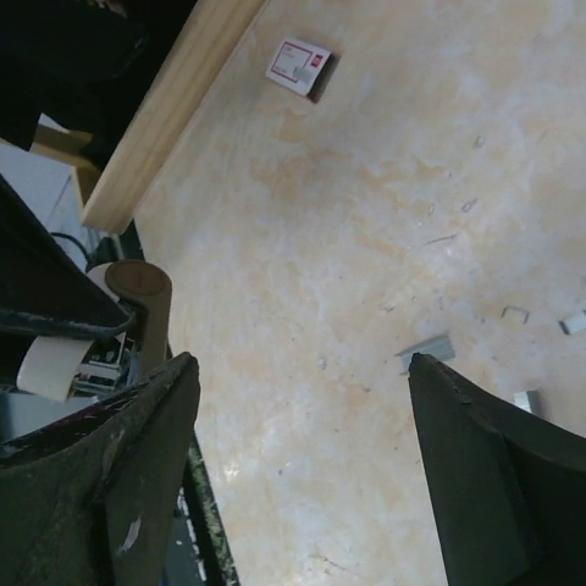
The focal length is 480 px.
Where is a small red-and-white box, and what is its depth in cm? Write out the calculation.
Pixel: (298, 64)
Opposite edges: (286, 87), (307, 43)
Size in the image = sqrt((307 - 286)**2 + (87 - 43)**2) = 49 px
Real size ~ 3.8 cm
Depth = focal length * real size / size in the image = 480 * 3.8 / 49 = 37.2 cm
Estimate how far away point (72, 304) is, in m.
0.16
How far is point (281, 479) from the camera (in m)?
0.35
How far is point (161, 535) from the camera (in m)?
0.11
